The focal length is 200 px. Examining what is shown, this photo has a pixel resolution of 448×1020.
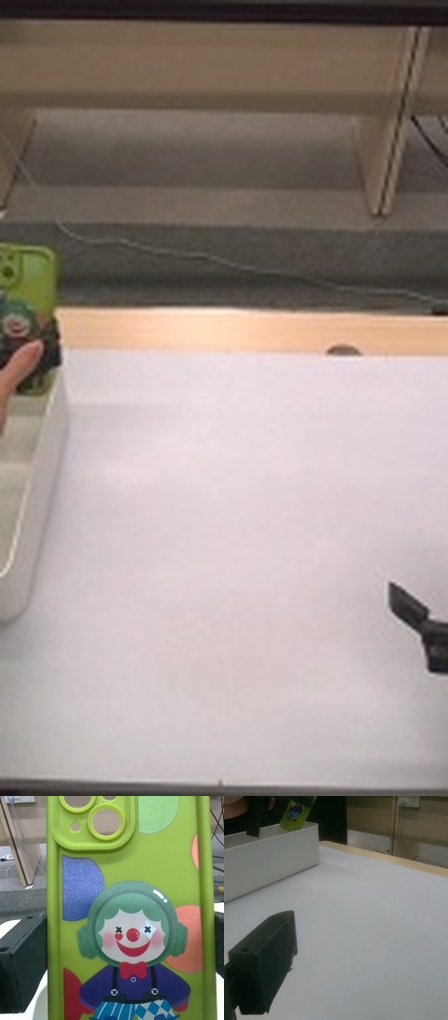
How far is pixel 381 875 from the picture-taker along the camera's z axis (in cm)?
44.9

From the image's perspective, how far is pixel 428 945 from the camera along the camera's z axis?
0.871 ft

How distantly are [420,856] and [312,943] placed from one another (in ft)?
7.653

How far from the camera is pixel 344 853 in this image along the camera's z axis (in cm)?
57.4

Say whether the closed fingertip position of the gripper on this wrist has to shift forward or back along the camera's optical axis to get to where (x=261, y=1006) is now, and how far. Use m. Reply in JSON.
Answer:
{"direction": "back", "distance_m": 0.042}

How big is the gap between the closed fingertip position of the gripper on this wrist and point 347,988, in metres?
0.142

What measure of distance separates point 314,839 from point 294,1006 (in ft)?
1.212

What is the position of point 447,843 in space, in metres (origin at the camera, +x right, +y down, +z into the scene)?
(0.919, -0.536, 1.587)

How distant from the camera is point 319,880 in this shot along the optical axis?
1.472ft

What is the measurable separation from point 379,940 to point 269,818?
3.395ft

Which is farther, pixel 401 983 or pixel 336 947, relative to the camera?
pixel 336 947

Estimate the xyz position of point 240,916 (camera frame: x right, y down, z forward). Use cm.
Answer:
(-16.1, 1.5, 35.9)

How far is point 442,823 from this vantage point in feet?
5.047

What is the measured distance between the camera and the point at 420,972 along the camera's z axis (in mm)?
233

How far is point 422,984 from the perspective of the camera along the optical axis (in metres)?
0.219

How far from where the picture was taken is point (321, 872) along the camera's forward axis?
484 mm

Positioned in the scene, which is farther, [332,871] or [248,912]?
[332,871]

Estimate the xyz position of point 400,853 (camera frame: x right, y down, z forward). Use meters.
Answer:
(0.649, -0.554, 2.001)

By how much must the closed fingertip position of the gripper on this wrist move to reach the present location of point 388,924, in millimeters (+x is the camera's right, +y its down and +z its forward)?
(63, 17, 198)

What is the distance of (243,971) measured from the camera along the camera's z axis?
0.214 ft

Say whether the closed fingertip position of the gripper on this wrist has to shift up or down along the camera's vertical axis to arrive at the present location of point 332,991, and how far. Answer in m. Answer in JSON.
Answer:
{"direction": "down", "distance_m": 0.084}

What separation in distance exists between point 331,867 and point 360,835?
1761mm

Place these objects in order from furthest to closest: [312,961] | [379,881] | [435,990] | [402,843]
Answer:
[402,843] > [379,881] > [312,961] > [435,990]

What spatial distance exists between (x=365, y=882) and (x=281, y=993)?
0.903ft

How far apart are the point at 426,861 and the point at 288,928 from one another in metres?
2.376

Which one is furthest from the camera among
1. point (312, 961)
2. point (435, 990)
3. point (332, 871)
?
point (332, 871)
